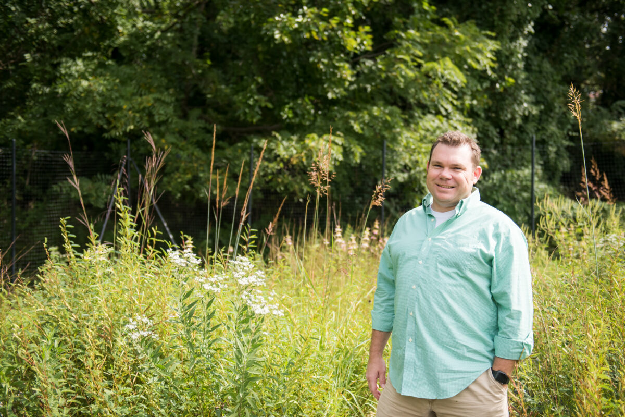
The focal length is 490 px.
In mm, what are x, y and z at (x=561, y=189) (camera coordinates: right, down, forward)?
(5655, -432, 11125)

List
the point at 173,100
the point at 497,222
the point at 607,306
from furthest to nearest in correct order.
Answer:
1. the point at 173,100
2. the point at 607,306
3. the point at 497,222

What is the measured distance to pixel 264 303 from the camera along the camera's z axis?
8.34 feet

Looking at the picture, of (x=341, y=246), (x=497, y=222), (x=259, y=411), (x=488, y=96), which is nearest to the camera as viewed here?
(x=497, y=222)

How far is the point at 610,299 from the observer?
112 inches

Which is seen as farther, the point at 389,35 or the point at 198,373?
the point at 389,35

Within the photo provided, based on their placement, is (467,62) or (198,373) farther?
(467,62)

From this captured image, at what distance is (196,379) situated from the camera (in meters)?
2.38

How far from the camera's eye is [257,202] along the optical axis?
10477mm

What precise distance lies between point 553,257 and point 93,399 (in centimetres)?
615

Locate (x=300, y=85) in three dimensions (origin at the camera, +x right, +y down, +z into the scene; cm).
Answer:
(-24, -243, 969)

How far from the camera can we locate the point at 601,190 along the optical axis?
15.2 ft

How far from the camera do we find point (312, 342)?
293 cm

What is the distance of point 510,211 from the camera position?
400 inches

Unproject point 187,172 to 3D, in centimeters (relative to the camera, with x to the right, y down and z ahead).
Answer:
(-231, -66, 902)

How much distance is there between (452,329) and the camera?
1.77m

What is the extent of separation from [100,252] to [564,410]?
106 inches

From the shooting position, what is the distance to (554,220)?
438 cm

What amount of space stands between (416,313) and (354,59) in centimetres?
819

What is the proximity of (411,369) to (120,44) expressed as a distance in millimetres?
9446

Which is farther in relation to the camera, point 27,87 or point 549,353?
point 27,87

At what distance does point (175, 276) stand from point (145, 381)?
1.88 feet

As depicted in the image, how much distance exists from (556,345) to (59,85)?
8.58 meters
